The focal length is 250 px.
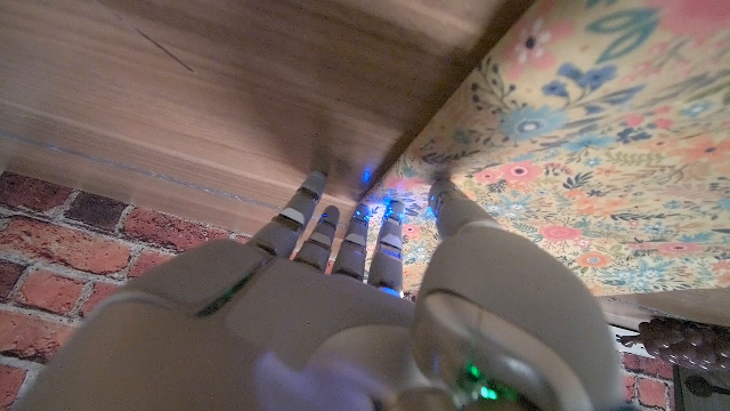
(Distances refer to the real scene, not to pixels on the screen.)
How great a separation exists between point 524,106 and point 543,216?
0.065 metres

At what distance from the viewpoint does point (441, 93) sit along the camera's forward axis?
0.268 ft

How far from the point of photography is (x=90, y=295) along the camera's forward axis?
1.517 feet

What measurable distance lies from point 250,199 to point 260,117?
0.115 metres

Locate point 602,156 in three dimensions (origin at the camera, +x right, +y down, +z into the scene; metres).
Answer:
(0.077, -0.018, 0.084)

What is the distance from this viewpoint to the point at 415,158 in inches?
4.11

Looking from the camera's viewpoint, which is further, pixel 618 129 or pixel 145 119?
pixel 145 119

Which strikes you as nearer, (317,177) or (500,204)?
(500,204)

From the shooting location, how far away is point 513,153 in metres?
0.090

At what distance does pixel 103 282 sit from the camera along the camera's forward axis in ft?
1.543

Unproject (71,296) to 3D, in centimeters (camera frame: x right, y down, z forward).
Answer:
(-53.3, 13.5, 45.3)

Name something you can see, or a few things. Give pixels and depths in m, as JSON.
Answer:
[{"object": "paper", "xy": [593, 148], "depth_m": 0.081}]

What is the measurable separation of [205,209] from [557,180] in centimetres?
30.2

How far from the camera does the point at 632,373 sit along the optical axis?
2.087 feet

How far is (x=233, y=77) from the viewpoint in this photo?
0.305ft

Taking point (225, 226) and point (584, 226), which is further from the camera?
point (225, 226)

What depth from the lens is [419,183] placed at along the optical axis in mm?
120

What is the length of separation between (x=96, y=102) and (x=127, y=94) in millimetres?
28
